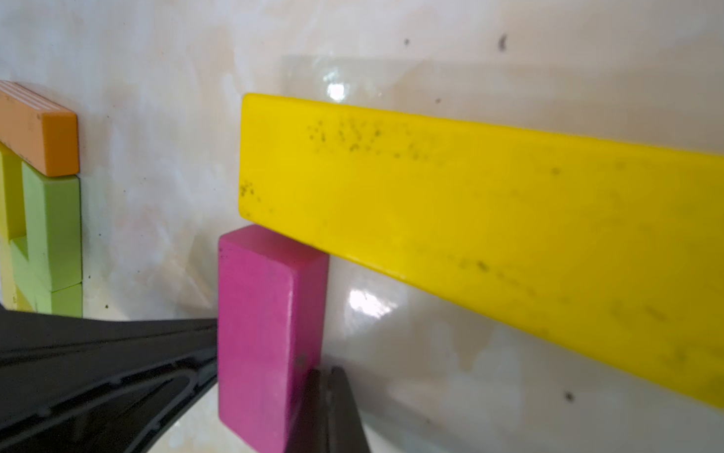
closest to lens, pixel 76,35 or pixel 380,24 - pixel 380,24
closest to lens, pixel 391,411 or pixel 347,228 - pixel 347,228
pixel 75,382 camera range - 0.08 m
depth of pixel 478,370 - 0.08 m
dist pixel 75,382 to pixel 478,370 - 0.10 m
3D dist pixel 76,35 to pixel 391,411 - 0.19 m
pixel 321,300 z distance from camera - 0.09 m
